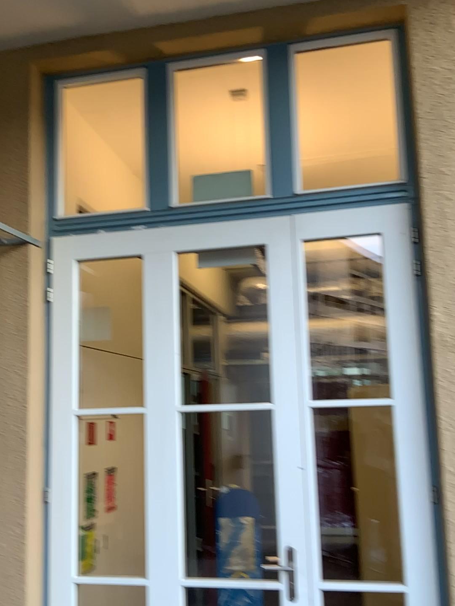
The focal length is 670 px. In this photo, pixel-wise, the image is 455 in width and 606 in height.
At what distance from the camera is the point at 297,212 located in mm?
3191

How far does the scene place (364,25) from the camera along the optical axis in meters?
3.14

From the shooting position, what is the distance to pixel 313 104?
411 centimetres

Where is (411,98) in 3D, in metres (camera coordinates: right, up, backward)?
(0.82, 0.91, -3.03)

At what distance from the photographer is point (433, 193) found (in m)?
2.96

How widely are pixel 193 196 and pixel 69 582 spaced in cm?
195

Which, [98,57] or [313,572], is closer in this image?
[313,572]

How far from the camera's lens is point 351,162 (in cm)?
480

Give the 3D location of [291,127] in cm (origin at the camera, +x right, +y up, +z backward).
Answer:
(32, 87, -336)

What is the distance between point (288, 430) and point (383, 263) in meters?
0.88

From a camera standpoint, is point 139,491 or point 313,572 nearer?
point 313,572

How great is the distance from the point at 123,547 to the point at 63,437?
180cm

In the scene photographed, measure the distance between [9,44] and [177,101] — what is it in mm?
1037

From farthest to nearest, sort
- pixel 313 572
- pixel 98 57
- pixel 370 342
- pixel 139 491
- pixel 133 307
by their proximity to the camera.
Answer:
pixel 139 491
pixel 133 307
pixel 98 57
pixel 370 342
pixel 313 572

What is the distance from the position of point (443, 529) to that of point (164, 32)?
261 cm

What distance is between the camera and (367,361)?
3.08 metres

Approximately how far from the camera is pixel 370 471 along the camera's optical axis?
9.81 feet

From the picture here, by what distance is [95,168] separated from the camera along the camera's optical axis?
14.0 feet

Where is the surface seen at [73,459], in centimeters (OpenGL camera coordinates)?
(-75, -76, -323)

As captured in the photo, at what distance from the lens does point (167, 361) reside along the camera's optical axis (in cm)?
320

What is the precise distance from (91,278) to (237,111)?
1400 mm

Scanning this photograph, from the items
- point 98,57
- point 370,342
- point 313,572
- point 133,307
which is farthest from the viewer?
point 133,307

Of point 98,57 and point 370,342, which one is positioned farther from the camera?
point 98,57
